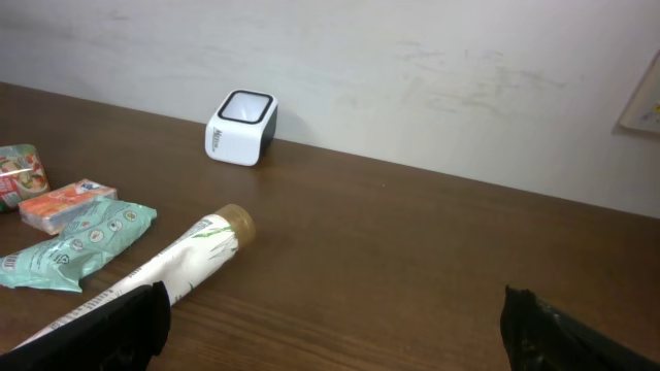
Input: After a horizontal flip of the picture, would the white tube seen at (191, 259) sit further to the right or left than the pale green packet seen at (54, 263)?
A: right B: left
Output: B
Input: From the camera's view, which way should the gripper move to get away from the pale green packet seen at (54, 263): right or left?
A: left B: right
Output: B
